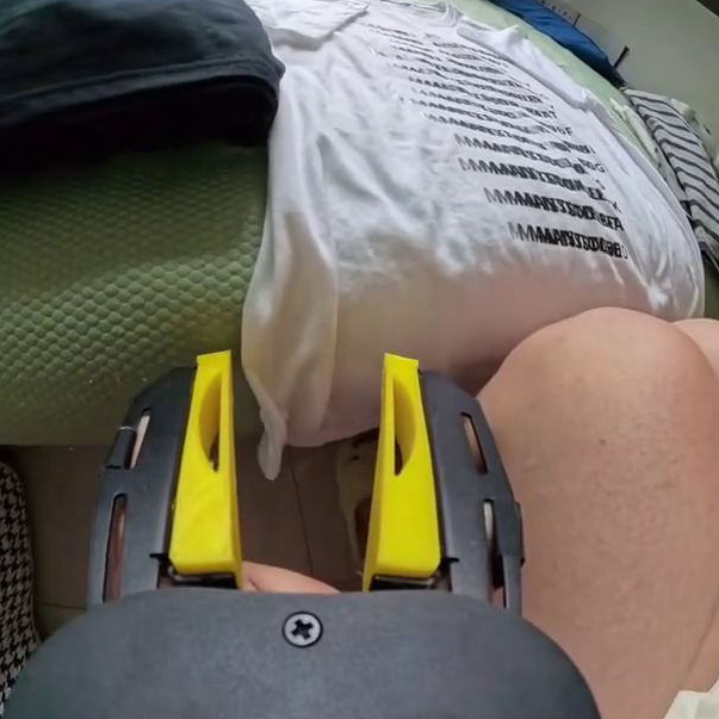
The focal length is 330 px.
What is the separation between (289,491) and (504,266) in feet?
1.56

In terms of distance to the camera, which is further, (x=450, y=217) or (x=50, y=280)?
(x=450, y=217)

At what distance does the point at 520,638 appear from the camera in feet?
0.15

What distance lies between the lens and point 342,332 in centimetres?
17.6

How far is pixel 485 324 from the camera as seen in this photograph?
20.6 centimetres

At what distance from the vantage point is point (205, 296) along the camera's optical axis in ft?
0.48

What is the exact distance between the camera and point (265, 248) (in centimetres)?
15.1

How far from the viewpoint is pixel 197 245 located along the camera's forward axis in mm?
148

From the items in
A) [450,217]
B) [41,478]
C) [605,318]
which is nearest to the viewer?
[605,318]

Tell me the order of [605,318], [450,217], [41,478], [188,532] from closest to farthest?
1. [188,532]
2. [605,318]
3. [450,217]
4. [41,478]

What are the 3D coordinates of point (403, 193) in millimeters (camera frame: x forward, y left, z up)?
(180, -27, 95)

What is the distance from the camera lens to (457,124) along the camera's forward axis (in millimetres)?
218

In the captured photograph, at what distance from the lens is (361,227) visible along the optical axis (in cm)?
16.9

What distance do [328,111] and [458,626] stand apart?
0.837ft

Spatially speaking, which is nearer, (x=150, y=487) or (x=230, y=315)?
(x=150, y=487)

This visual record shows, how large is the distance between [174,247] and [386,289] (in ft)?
0.37

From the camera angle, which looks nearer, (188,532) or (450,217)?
(188,532)

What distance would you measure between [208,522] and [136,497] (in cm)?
1.9

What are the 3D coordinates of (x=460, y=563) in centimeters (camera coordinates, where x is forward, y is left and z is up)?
(6.3, -2.3, -4.4)

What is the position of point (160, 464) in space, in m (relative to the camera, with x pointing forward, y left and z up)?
(0.070, 0.049, -0.026)

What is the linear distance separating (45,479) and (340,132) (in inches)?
26.15

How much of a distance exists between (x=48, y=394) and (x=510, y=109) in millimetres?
443

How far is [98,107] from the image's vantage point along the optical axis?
0.313 feet
